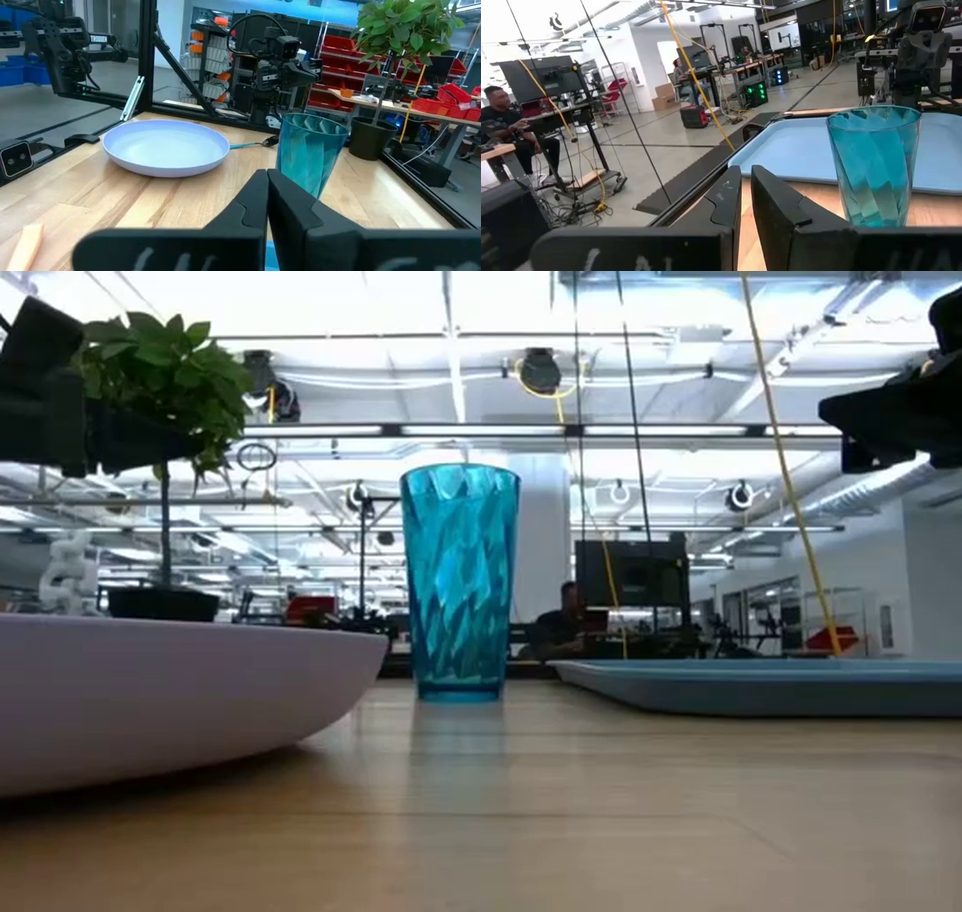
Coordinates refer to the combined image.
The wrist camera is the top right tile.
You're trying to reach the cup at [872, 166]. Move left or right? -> right
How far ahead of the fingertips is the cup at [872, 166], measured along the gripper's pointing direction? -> approximately 10.4cm
